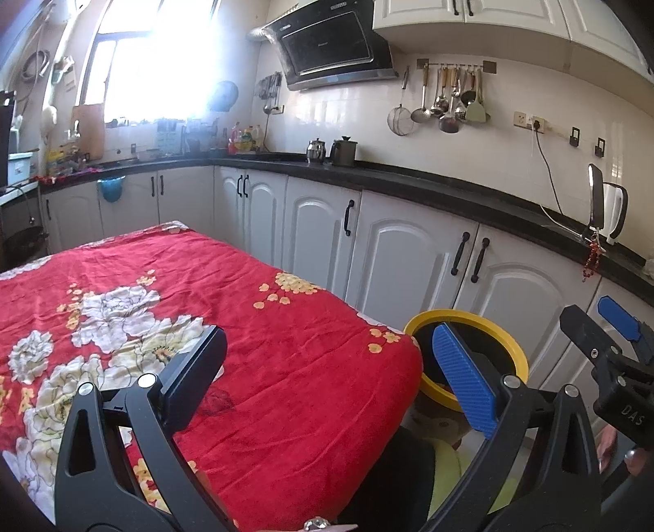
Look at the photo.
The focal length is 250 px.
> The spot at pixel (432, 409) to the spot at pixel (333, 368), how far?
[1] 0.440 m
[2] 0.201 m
[2] 0.201 m
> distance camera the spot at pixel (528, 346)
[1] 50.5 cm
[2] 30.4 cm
[1] 50.5 cm
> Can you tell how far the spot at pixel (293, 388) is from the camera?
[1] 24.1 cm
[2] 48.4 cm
[1] 24.1 cm
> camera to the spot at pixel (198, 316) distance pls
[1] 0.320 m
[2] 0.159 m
[1] 0.320 m
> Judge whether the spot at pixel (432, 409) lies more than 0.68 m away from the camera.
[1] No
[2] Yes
[1] No
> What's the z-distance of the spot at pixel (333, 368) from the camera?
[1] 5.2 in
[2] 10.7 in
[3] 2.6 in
[2] 10.7 in
